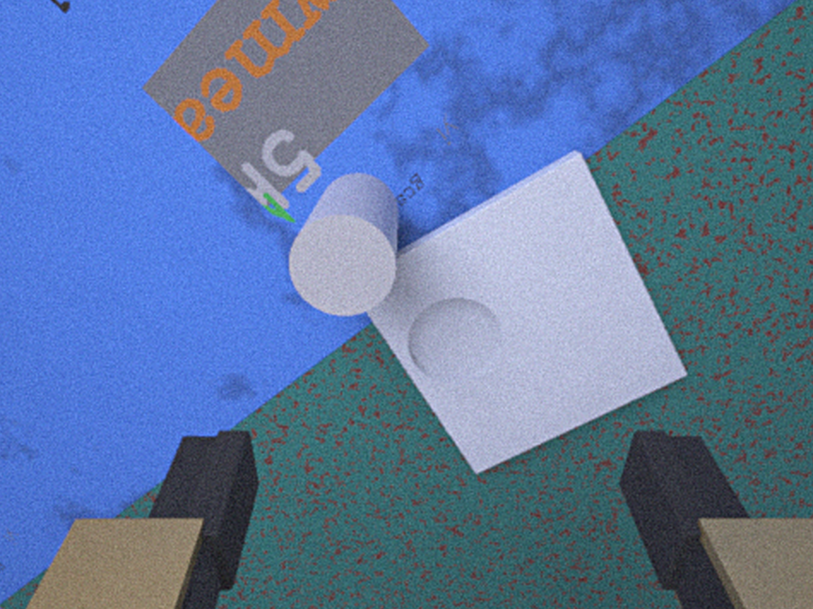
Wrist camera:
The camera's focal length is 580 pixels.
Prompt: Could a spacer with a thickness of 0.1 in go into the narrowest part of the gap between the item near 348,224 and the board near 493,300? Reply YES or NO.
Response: YES

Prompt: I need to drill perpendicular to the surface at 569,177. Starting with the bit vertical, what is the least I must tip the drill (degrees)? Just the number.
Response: 0

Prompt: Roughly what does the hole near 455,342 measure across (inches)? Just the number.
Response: 1.6

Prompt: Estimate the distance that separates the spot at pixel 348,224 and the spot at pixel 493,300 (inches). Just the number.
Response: 3.6

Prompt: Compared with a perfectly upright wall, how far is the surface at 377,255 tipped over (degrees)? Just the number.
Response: 90

